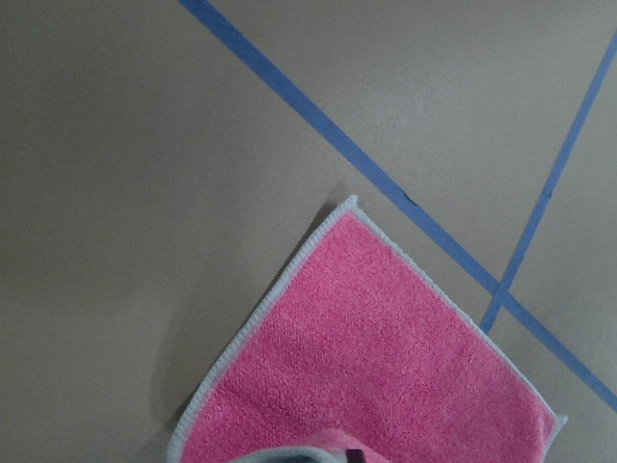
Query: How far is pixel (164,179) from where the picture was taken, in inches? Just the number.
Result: 8.0
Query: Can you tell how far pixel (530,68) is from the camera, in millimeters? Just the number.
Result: 309
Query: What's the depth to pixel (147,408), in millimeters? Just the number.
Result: 199
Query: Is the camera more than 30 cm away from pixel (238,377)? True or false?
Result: false
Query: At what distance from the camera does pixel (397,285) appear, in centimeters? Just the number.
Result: 25.8
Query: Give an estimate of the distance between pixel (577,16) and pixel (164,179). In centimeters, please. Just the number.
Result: 32.6
